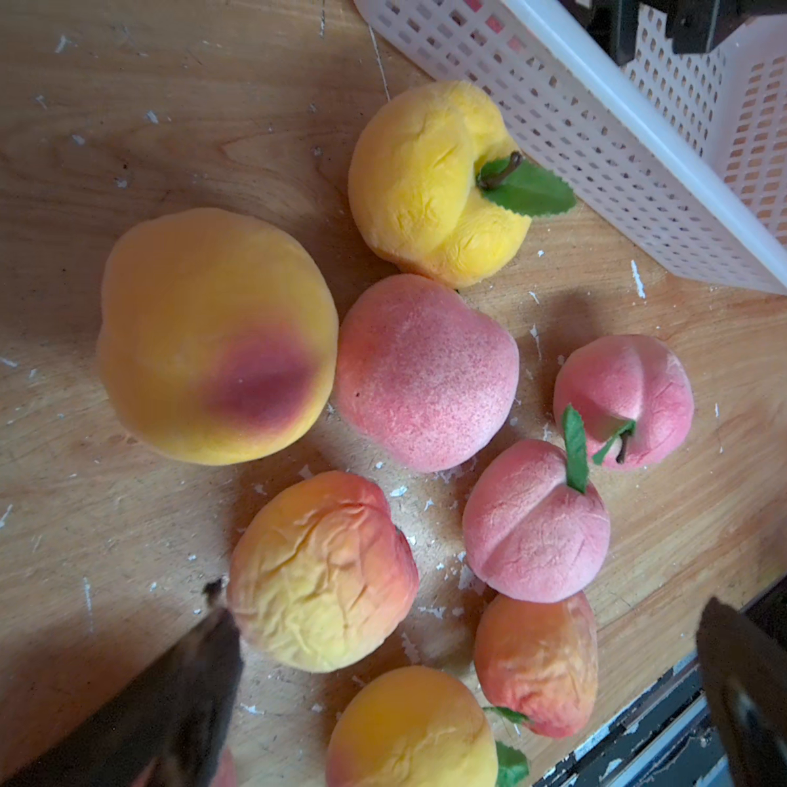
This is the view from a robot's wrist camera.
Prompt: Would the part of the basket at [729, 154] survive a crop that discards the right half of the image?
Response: No.

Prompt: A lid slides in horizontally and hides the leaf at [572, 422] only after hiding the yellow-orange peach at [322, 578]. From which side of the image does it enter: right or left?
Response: Left.

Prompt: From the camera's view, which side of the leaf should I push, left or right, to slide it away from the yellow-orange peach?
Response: Left.

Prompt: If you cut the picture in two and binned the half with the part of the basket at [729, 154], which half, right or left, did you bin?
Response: Right.

